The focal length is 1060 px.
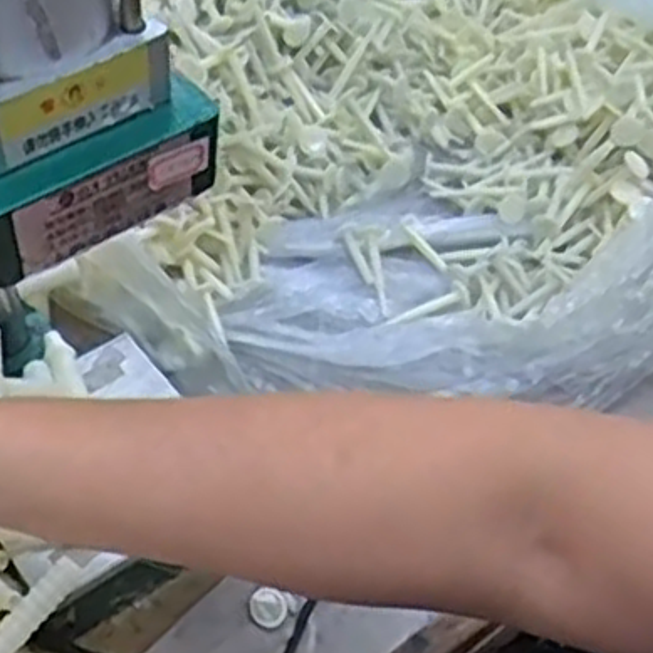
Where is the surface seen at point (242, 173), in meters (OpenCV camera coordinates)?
(-0.055, -0.099, 0.686)

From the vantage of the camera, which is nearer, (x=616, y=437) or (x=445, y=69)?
(x=616, y=437)

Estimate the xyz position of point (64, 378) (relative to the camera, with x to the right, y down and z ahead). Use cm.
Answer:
(-14.1, 2.8, 56.0)

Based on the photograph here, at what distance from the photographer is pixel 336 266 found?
0.683 meters

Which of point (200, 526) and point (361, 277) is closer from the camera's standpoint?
point (200, 526)

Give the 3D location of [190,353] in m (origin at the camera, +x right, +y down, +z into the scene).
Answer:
(-0.080, 0.016, 0.618)

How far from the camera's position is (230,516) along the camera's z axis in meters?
0.365

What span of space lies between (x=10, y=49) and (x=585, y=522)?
0.232 metres

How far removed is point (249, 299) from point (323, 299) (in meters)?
0.047

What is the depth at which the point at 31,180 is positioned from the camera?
1.096 ft

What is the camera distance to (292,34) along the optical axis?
2.421ft

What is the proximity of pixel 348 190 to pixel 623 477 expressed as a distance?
1.343 feet

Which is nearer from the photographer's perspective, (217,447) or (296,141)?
(217,447)

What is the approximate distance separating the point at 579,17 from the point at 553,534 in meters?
0.521

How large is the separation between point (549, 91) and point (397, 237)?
156mm

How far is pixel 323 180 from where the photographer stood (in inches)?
27.89

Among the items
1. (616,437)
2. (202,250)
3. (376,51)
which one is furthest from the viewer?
(376,51)

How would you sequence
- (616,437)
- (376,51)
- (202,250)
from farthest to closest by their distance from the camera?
(376,51) → (202,250) → (616,437)

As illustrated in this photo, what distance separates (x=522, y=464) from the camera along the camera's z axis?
35.6cm

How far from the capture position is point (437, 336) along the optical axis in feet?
2.062

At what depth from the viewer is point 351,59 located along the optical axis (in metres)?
0.761

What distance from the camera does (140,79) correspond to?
0.348 meters

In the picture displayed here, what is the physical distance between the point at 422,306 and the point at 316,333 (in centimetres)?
7.2
